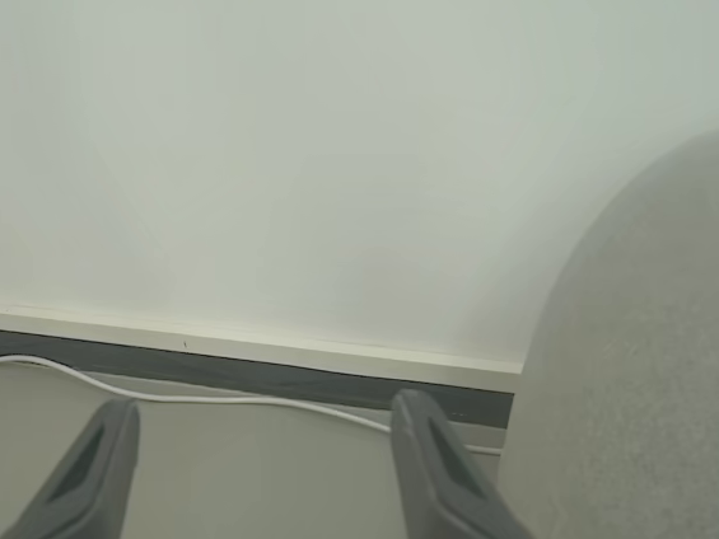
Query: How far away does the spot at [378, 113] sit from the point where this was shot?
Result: I'd say 488mm.
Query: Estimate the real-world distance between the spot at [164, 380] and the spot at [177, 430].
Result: Straight line: 76mm.
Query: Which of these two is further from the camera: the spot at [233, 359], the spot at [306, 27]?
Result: Farther: the spot at [233, 359]
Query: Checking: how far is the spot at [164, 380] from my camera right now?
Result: The camera is 659mm from the spot at [164, 380].
